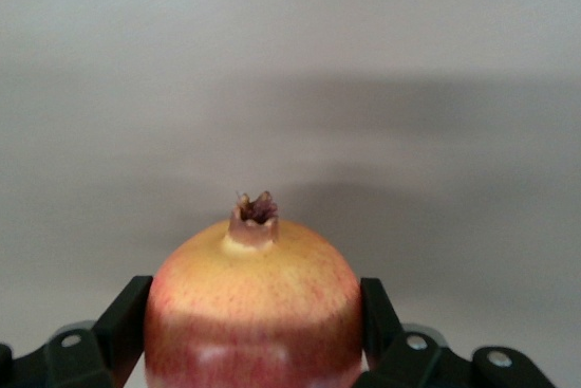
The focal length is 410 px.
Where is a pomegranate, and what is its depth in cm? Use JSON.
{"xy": [255, 306], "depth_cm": 11.2}
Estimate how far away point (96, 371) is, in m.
0.093
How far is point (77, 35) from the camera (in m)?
0.221
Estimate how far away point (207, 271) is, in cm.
12.1
